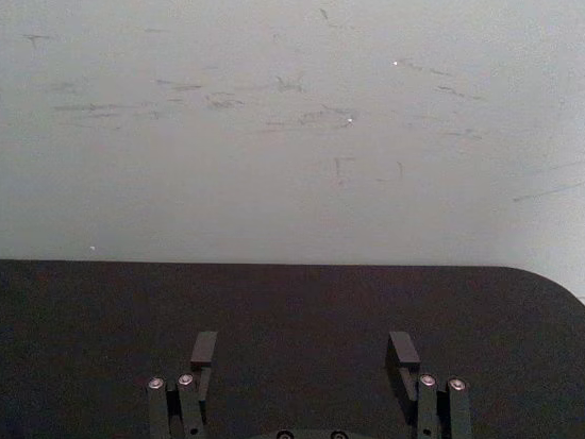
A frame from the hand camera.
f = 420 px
The distance between the lens and the spot at pixel (473,127) is 39 centimeters.
The range from the camera to the spot at pixel (537,257) is 45 centimeters.
Going straight from the spot at pixel (548,110) to the spot at pixel (537,257) covers 16 centimeters.
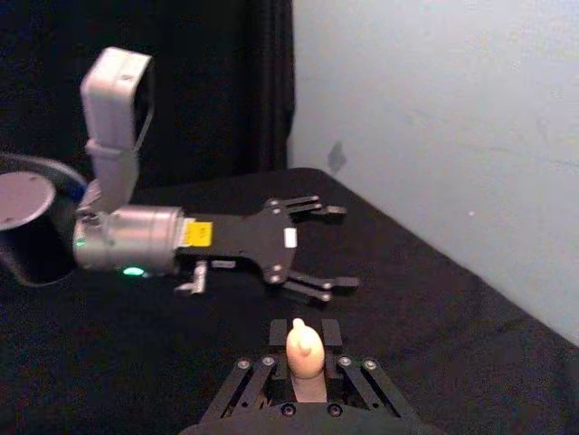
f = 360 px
The distance between the lens and the spot at pixel (103,153) is 20 centimeters.
The range from the camera to the spot at pixel (164,399) is 31 centimeters.
Going straight from the spot at pixel (415,340) to the spot at pixel (363,122) covers 40 centimeters.
